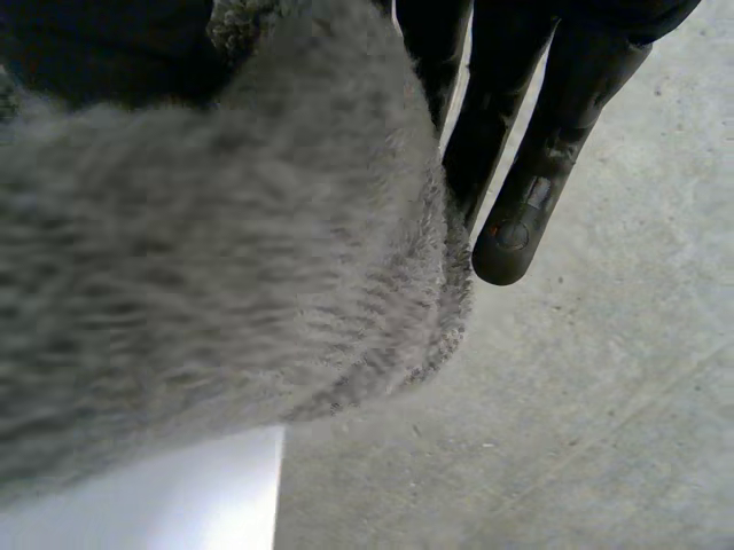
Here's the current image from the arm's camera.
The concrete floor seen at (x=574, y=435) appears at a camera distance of 65 cm.
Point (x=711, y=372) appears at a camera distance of 63 cm.
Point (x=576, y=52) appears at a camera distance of 10 cm.
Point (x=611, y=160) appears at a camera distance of 50 cm.
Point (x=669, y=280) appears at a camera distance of 56 cm.
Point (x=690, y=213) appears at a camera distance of 53 cm.
